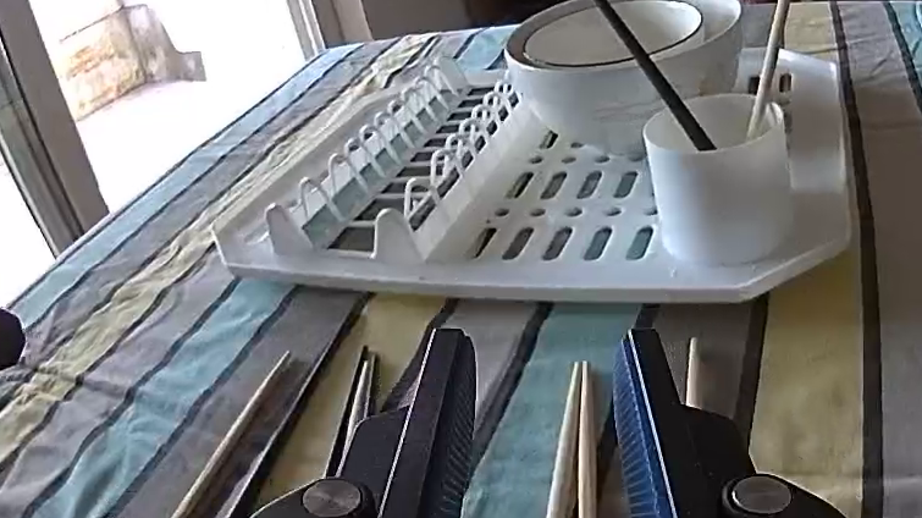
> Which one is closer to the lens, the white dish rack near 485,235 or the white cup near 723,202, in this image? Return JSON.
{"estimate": "white cup"}
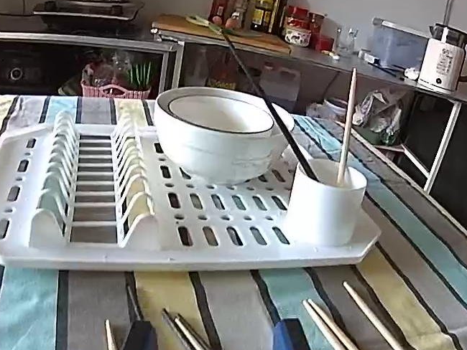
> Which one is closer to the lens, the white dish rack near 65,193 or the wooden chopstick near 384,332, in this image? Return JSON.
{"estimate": "wooden chopstick"}
